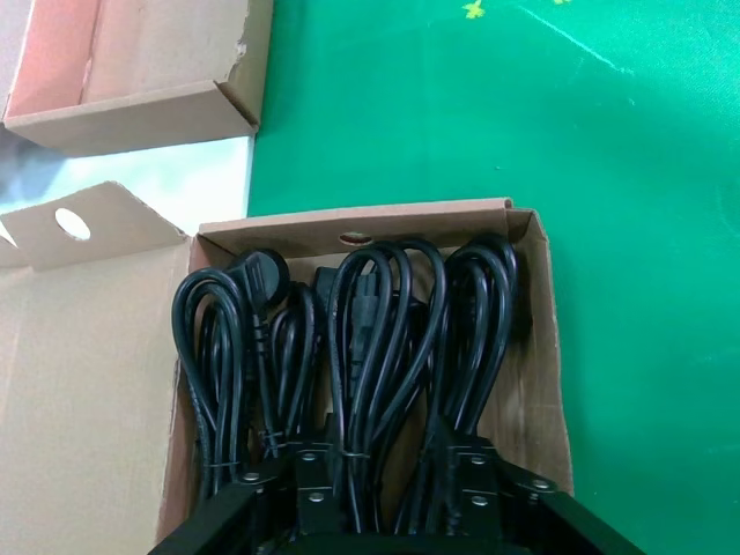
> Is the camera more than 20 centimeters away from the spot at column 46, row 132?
Yes.
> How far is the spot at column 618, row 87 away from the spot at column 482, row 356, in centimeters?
17.4
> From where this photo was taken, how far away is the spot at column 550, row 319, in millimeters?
197
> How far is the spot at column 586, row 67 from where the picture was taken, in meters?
0.260
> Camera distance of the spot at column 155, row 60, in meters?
0.345
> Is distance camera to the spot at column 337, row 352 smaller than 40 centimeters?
Yes.
